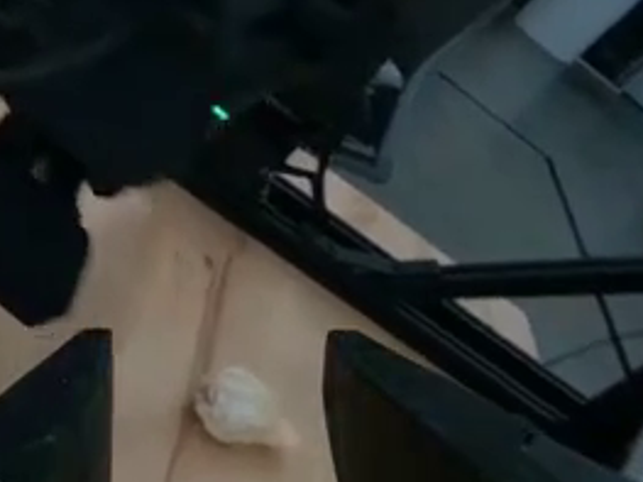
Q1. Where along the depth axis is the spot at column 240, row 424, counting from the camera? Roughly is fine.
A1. 42cm.

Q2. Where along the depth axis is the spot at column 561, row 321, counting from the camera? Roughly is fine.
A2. 317cm.

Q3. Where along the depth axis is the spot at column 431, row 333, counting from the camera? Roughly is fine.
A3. 65cm.

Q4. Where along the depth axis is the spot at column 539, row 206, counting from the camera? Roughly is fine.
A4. 404cm.

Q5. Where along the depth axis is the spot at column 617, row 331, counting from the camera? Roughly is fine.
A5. 350cm.

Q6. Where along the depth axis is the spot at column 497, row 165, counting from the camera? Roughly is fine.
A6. 409cm.

